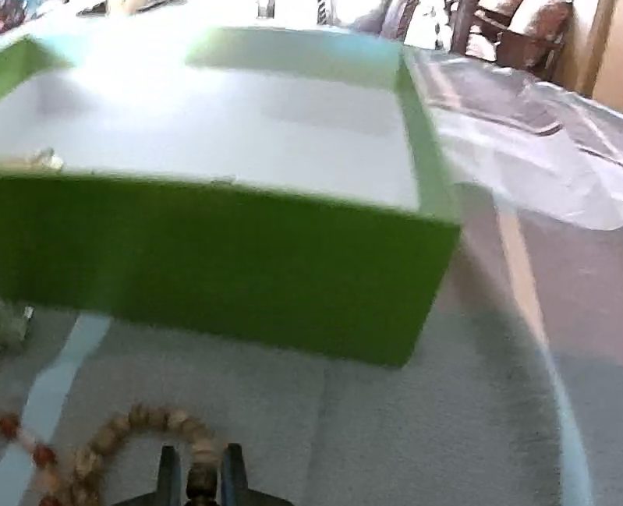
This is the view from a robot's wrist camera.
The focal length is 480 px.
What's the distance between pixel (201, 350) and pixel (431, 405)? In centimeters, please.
Straight line: 9.3 centimeters.

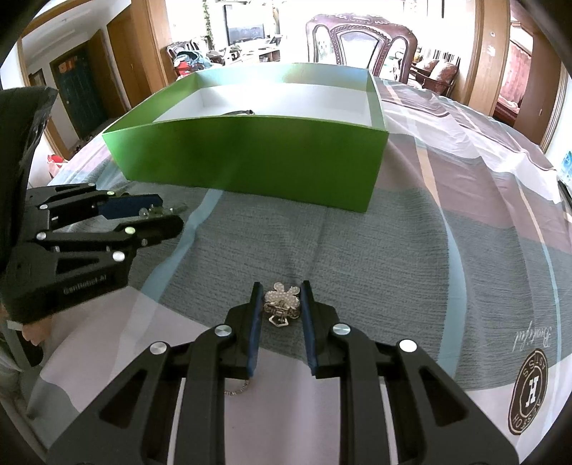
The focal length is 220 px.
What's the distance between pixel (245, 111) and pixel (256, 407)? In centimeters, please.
Straight line: 33.1 centimeters.

